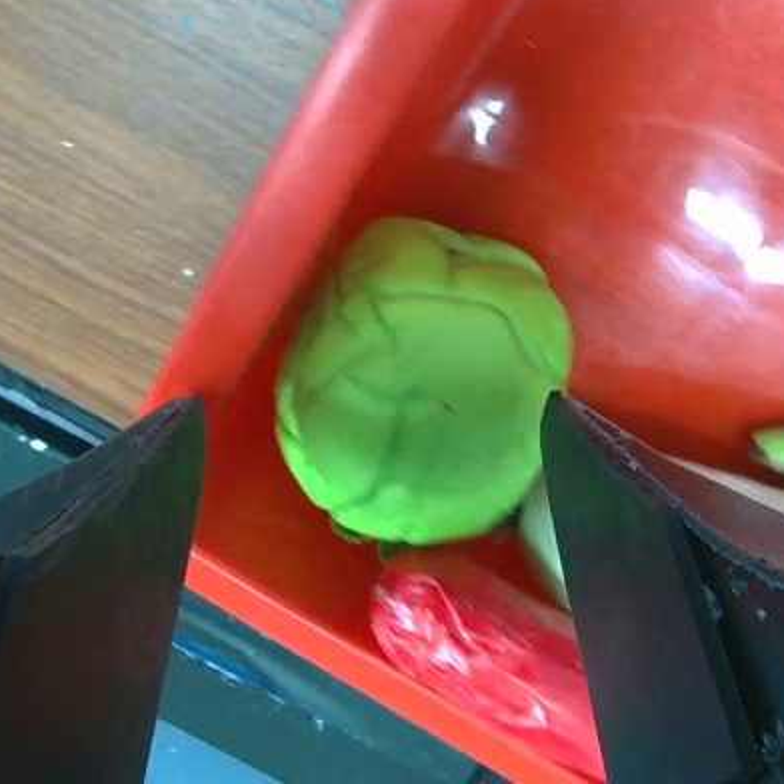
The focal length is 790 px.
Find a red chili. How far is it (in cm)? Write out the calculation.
Location: (485, 647)
Endpoints: (468, 712), (536, 602)
Size in the image = √((536 - 468)² + (712 - 602)²) = 129 px
Real size ≈ 2.7 cm
Depth = focal length × real size / size in the image = 790 × 2.7 / 129 = 16.5 cm
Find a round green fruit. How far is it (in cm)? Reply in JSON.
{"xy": [425, 375], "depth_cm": 15.7}
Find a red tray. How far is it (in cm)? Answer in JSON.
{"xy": [685, 65], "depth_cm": 17.2}
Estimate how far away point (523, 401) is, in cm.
16.2
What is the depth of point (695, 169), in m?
0.181
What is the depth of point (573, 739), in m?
0.164
